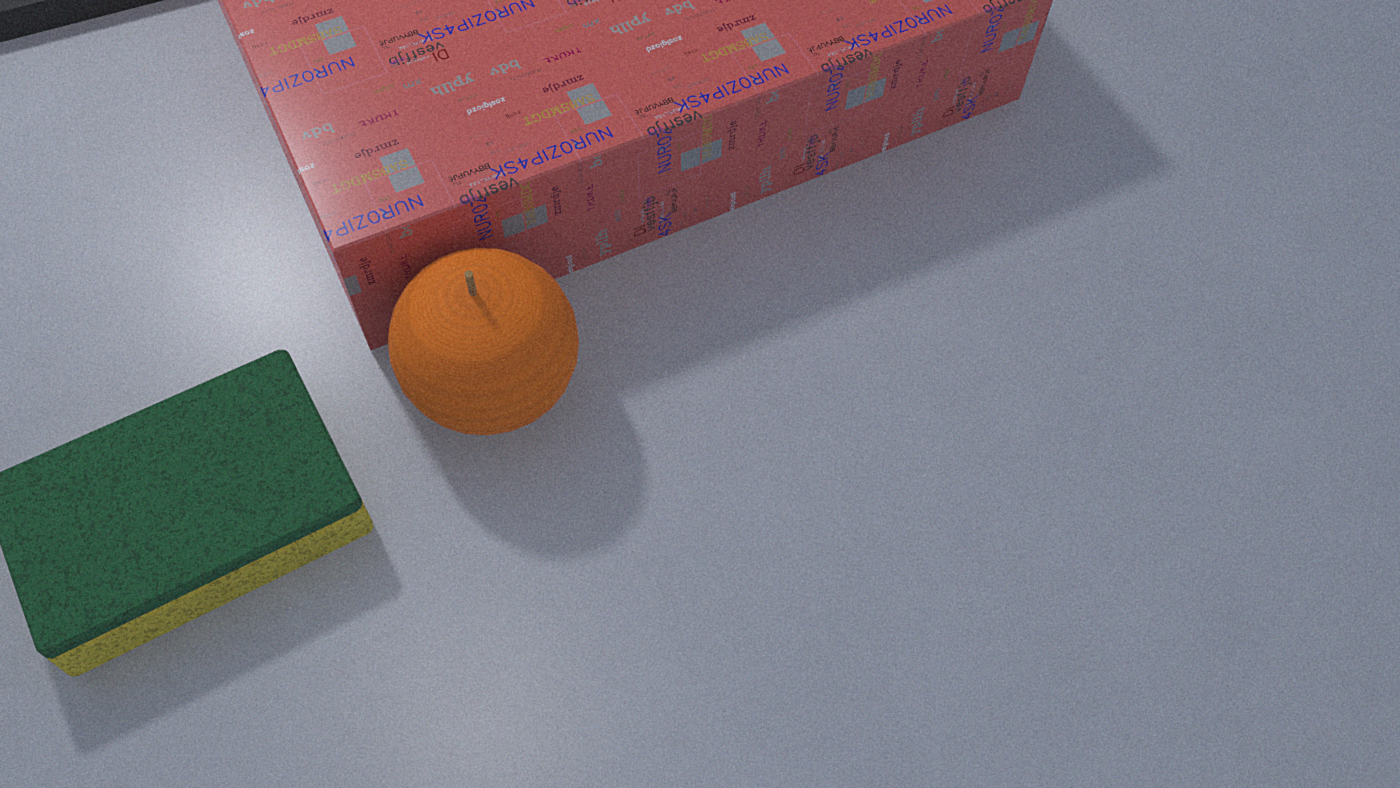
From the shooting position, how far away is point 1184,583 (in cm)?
41.0

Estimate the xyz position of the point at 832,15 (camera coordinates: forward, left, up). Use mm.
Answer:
(450, -47, 133)

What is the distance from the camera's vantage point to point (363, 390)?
438 mm

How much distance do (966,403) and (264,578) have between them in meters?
0.238

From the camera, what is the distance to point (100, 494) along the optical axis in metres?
0.390

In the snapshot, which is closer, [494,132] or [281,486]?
[281,486]

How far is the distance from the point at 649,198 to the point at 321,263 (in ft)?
0.402

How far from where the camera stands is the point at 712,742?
38.1cm

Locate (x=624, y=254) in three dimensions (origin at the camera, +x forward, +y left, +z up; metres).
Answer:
(0.469, 0.028, 0.051)

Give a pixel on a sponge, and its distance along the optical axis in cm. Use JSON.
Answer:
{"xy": [174, 513], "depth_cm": 38.8}

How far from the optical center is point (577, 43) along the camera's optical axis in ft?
1.445

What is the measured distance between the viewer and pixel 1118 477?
42.8 cm

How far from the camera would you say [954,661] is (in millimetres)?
395

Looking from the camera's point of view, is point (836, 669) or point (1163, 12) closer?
point (836, 669)

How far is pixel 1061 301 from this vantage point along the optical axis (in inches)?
18.22

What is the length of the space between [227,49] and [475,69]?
14.4cm

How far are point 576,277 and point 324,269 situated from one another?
0.299 ft
